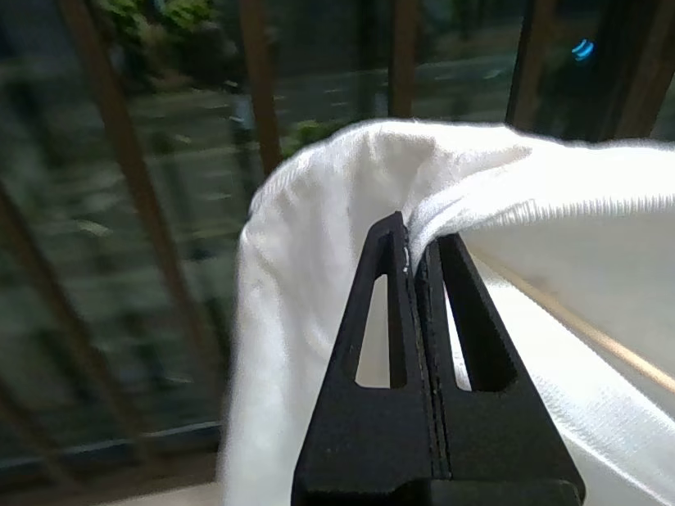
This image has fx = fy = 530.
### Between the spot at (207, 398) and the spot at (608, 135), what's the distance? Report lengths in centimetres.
67.8 cm

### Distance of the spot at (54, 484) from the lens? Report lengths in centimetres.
92.8 cm

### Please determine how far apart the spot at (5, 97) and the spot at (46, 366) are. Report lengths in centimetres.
38.8 cm

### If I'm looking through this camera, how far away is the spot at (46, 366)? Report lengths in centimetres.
73.9 cm

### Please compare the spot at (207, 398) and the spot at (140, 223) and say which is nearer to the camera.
The spot at (140, 223)

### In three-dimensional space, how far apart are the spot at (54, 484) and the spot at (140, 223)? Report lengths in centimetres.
59.4 cm

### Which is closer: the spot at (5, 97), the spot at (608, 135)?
The spot at (5, 97)

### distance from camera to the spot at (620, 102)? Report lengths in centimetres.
59.3 cm

